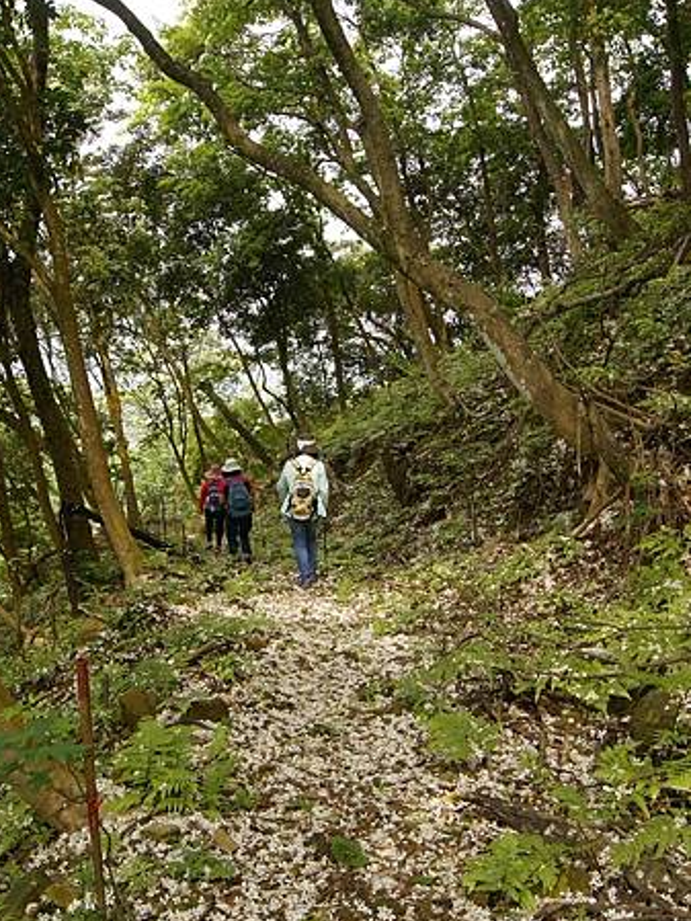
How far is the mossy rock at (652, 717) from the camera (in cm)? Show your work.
Endpoints: (651, 689), (651, 745)
Actual size ≈ 32.7 cm
Size in pixels = 745 − 689 = 56 px
Focal length ≈ 810 px
Depth = focal length × actual size ÷ size in pixels = 810 × 32.7 ÷ 56 = 473.0 cm
